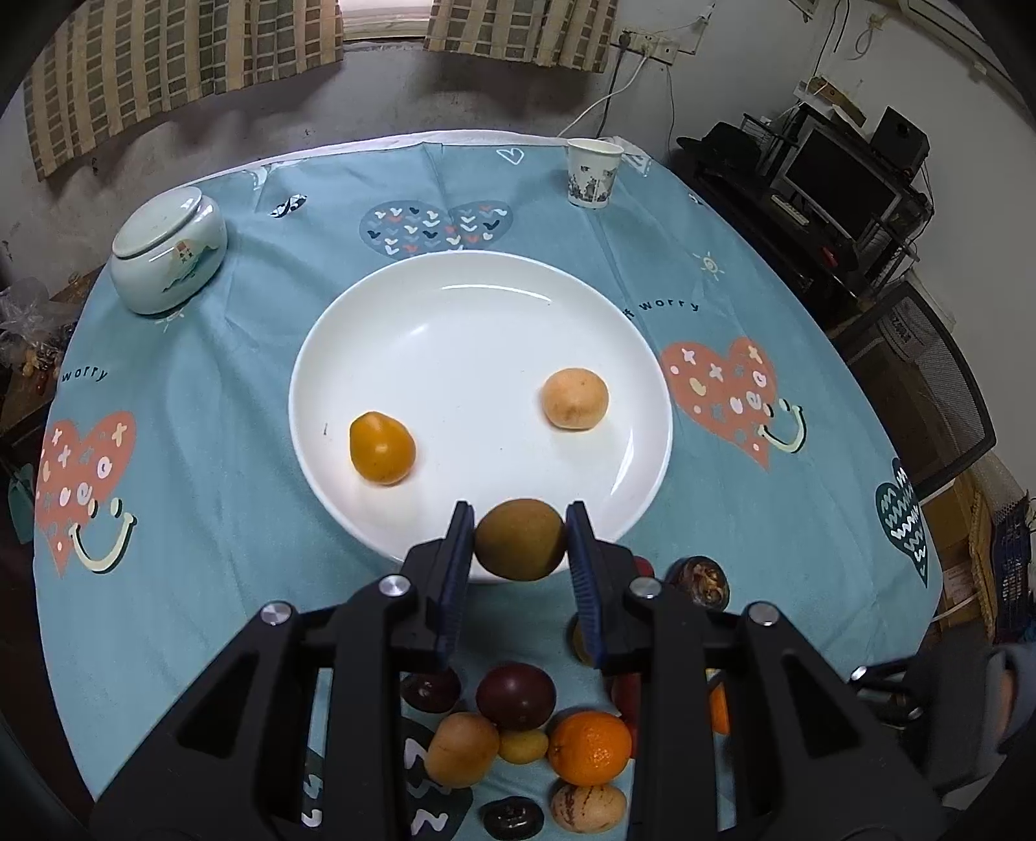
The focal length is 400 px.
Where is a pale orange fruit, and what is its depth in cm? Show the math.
Position in the image: (575, 398)
Opposite edges: (540, 399), (608, 399)
Size in the image = 608 - 540 = 68 px
Physical size: about 4.6 cm
Depth = focal length * physical size / size in the image = 400 * 4.6 / 68 = 27.1 cm
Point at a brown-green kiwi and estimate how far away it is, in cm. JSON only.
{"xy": [519, 543], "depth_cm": 11.1}
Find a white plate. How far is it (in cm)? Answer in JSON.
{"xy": [467, 291], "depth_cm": 30.9}
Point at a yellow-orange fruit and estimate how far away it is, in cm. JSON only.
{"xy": [381, 447], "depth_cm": 20.7}
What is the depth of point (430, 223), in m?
0.379
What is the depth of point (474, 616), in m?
0.200
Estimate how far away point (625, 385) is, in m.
0.292
